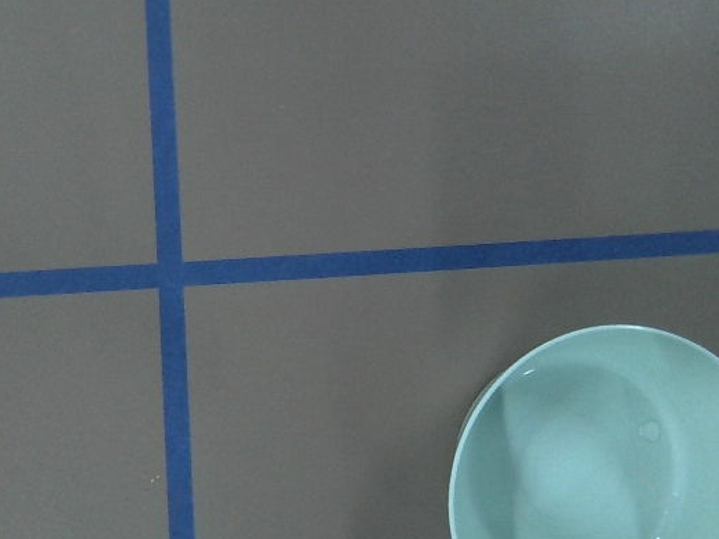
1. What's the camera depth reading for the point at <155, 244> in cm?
About 23.0 cm.
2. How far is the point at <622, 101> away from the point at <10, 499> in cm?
About 26.7 cm.
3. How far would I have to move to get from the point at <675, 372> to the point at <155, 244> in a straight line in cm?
About 19.7 cm.
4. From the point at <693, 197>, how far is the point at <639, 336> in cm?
About 5.6 cm.
